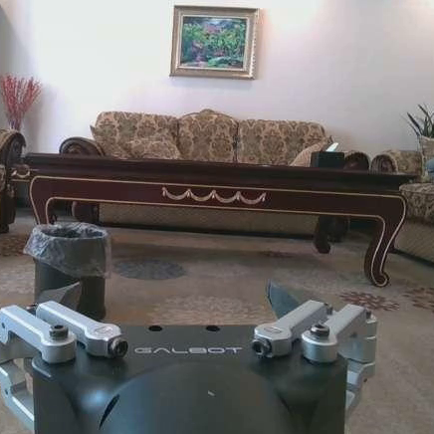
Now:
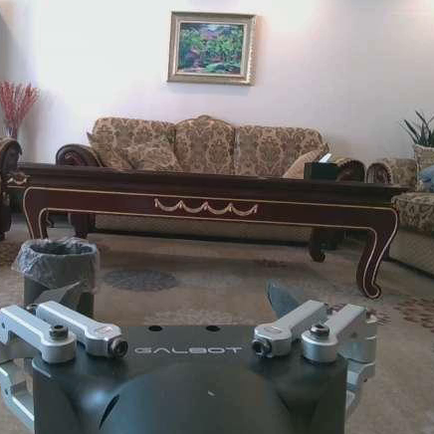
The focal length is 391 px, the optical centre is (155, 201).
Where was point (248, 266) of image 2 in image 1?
[254, 257]
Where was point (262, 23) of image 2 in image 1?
[264, 17]
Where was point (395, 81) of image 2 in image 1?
[398, 74]
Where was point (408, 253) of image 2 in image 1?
[414, 243]
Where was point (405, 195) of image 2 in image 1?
[411, 186]
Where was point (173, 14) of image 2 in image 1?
[176, 8]
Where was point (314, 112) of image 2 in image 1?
[316, 106]
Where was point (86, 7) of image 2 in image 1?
[88, 1]
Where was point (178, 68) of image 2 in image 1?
[181, 62]
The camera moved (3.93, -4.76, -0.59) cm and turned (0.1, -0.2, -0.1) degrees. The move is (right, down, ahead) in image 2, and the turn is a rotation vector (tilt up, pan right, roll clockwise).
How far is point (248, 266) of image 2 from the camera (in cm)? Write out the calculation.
In image 1: (254, 257)
Lens distortion: small
Corrected for the turn = (254, 257) rotated by (-0.1, 0.2, 0.1) degrees = (255, 258)
Disparity in y = 258 - 266 = -8 px, too small to triangulate
Estimated depth: about 218.3 cm
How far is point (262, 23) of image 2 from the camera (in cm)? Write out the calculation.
In image 1: (264, 17)
Lens distortion: small
Corrected for the turn = (264, 17) rotated by (-0.1, 0.2, 0.1) degrees = (266, 18)
Disparity in y = 18 - 23 = -5 px, too small to triangulate
Estimated depth: about 362.0 cm
